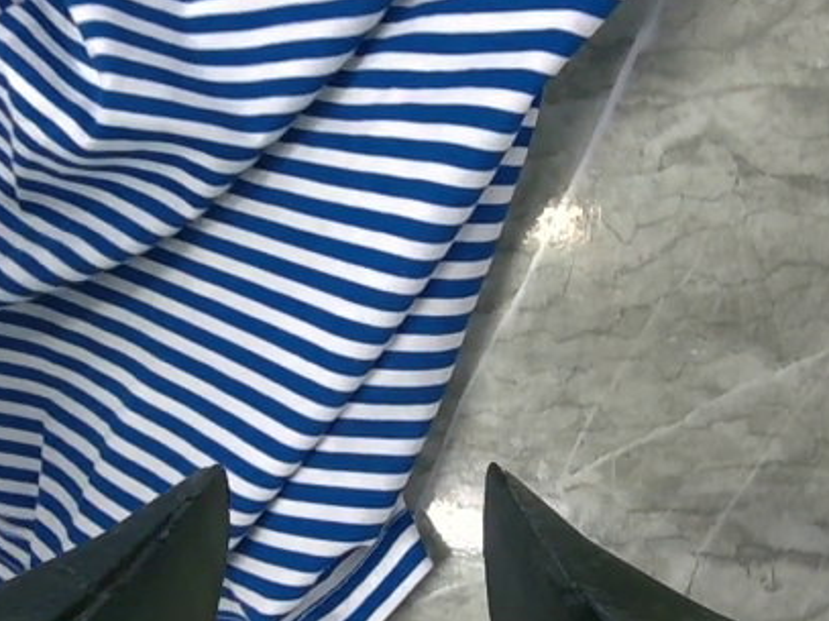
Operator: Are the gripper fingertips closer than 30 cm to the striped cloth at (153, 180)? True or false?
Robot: True
